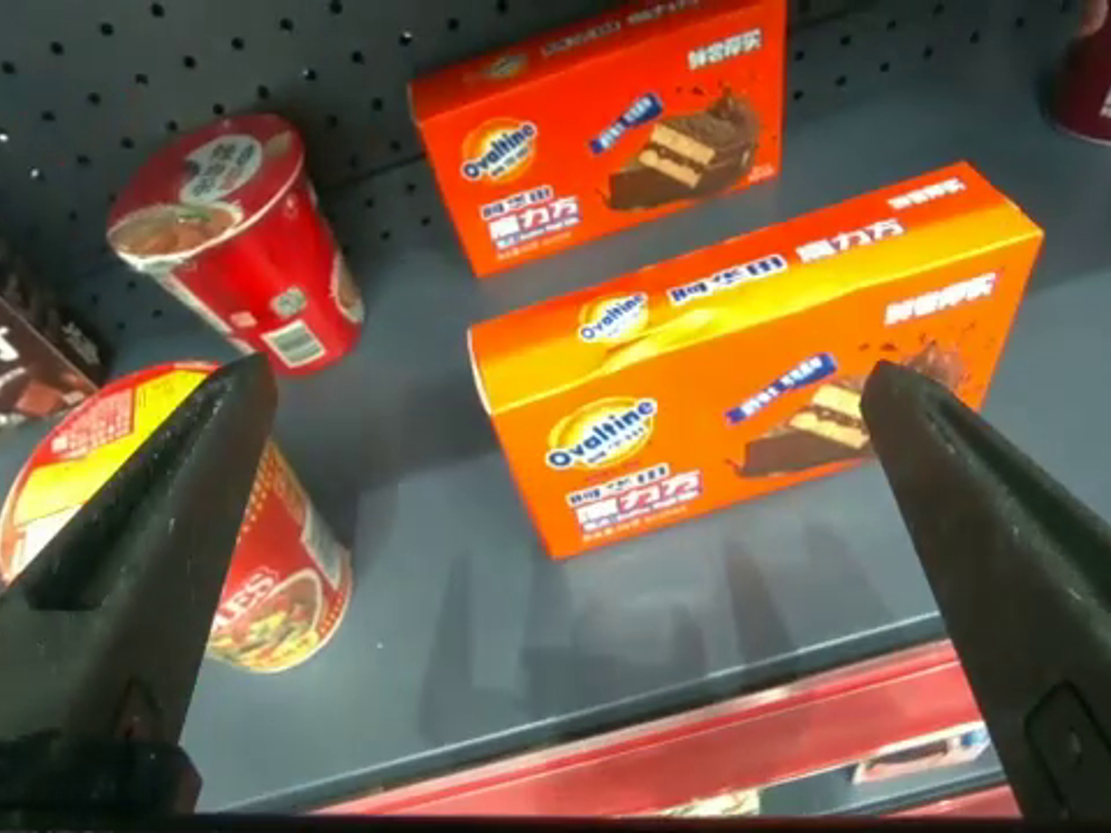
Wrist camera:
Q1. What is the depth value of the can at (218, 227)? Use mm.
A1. That's 322 millimeters.

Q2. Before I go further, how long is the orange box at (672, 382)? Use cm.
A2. Around 17.3 centimeters, longest side.

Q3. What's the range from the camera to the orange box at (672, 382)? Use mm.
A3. The orange box at (672, 382) sits about 242 millimeters away.

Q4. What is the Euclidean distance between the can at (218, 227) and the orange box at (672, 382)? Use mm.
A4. Estimated: 205 millimeters.

